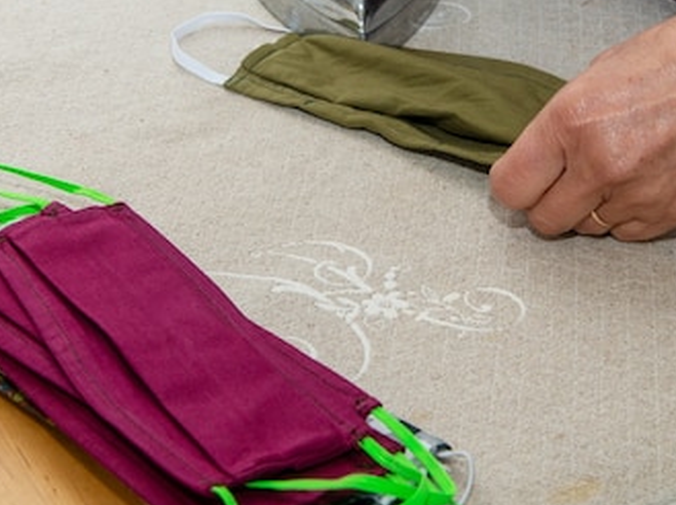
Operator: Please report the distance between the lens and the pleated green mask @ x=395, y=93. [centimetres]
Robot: Around 114cm
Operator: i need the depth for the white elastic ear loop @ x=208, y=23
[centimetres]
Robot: Around 122cm
